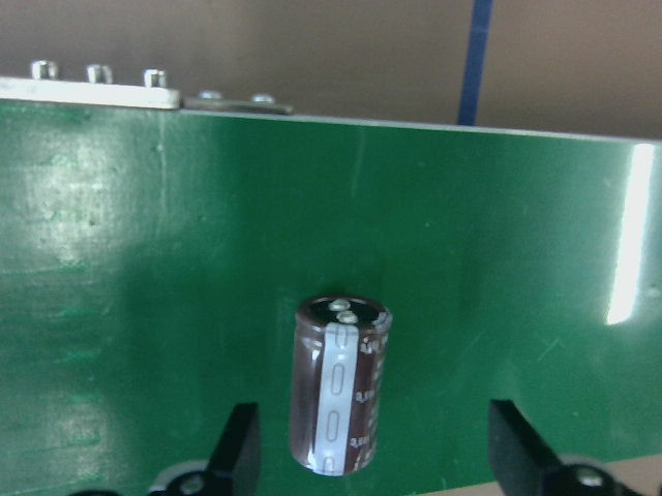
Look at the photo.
farther target (the spot at pixel (x=335, y=281), the spot at pixel (x=187, y=37)) = the spot at pixel (x=187, y=37)
farther target (the spot at pixel (x=433, y=198), the spot at pixel (x=555, y=70)) = the spot at pixel (x=555, y=70)
farther target (the spot at pixel (x=25, y=32), the spot at pixel (x=597, y=123)) = the spot at pixel (x=597, y=123)
the spot at pixel (x=403, y=308) z-depth = 181 mm
the spot at pixel (x=403, y=308) / the spot at pixel (x=597, y=123) distance = 169 mm
the spot at pixel (x=335, y=281) ↔ the spot at pixel (x=187, y=37) distance = 118 mm
